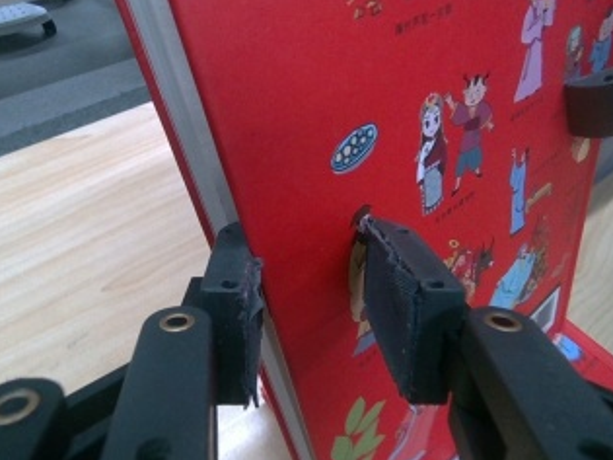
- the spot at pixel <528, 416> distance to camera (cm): 5.1
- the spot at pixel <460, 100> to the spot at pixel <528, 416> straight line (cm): 7.8
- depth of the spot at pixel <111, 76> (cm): 145.8
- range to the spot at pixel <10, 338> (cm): 25.1
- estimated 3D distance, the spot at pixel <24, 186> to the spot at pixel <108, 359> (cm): 18.3
